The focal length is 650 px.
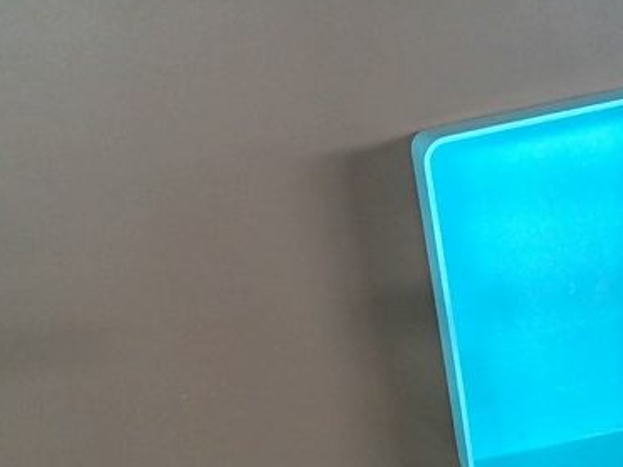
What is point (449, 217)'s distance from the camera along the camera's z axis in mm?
512

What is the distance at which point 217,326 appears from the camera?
52.8 centimetres

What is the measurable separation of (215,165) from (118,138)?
0.241ft

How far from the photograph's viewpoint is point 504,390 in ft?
1.819

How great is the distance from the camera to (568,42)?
1.582ft

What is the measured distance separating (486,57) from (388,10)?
0.079 m

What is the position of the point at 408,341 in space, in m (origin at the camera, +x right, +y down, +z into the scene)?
(0.082, 0.091, 0.539)

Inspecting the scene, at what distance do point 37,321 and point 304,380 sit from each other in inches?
8.76

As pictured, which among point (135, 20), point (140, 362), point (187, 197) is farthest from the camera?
point (140, 362)

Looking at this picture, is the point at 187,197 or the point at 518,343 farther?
the point at 518,343

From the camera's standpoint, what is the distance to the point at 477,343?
0.542 m

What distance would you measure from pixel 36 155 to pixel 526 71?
0.367m

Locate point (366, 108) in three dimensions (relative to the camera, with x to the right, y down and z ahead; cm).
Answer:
(4.1, -9.2, 48.8)

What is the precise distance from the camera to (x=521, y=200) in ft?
1.678

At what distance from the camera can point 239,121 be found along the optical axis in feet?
1.596

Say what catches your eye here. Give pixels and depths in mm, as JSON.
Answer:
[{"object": "brown table", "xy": [78, 212], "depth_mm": 498}, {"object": "turquoise bin", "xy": [615, 296], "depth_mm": 537}]

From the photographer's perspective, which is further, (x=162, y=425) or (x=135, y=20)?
(x=162, y=425)

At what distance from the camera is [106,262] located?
1.672ft
